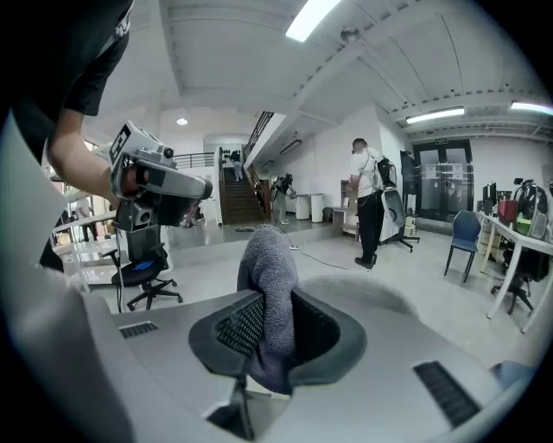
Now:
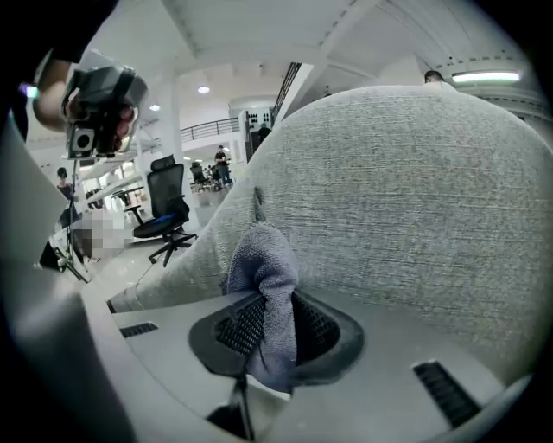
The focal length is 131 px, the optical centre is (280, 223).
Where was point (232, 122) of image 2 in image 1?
[205, 156]
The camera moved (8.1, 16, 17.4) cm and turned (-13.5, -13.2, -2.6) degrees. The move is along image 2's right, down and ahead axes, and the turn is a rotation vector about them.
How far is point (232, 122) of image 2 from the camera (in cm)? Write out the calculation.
Same point in image 1: (205, 156)
Lens distortion: too large to triangulate
Depth ≈ 667.1 cm
